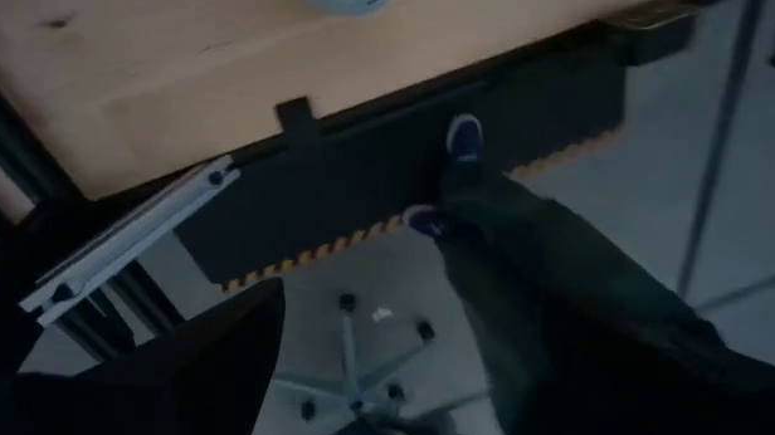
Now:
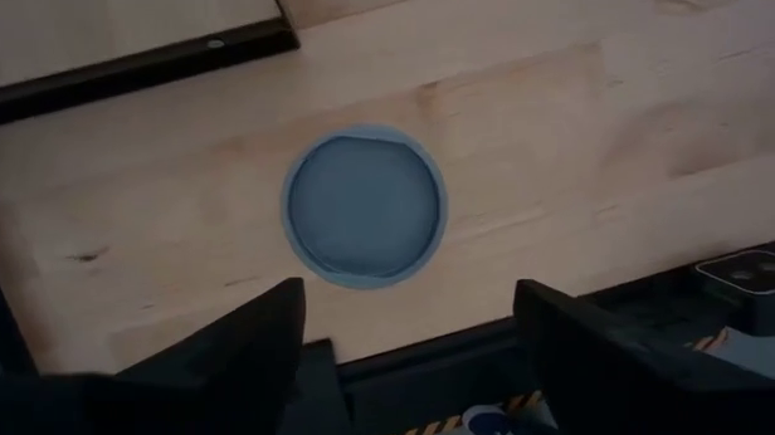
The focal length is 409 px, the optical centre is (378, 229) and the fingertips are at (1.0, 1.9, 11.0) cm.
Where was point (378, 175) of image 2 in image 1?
out of view
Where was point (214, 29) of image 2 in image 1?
out of view
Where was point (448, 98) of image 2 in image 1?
out of view
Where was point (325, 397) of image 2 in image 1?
[307, 145]
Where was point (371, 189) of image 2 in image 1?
out of view
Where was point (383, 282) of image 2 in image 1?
[362, 11]
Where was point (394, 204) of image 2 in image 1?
out of view
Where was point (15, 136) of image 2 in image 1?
out of view
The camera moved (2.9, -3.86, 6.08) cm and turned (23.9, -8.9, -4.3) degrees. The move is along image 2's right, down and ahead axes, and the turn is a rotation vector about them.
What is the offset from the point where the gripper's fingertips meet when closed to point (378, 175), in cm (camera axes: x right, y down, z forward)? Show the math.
Match in image 1: out of view, so can't triangulate
Depth by eye: about 16.4 cm
Right of the camera = (x - centre x) * depth / focal length = (378 - 378) * 16.4 / 409 = 0.0 cm
Down from the camera = (y - centre y) * depth / focal length = (175 - 229) * 16.4 / 409 = -2.2 cm
From the fingertips = (right, down, depth) - fingertips = (0.0, -2.2, 16.4) - (1.0, 1.9, 11.0) = (-1.0, -4.1, 5.4) cm
Would closing now pinch that exact spot? no
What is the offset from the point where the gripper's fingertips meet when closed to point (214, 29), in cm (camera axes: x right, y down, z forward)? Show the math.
Match in image 1: out of view, so can't triangulate
Depth by eye: about 18.4 cm
Right of the camera: about -7.5 cm
Down from the camera: about -9.1 cm
From the fingertips = (right, down, depth) - fingertips = (-7.5, -9.1, 18.4) - (1.0, 1.9, 11.0) = (-8.5, -11.0, 7.4) cm
Would closing now pinch that exact spot? no
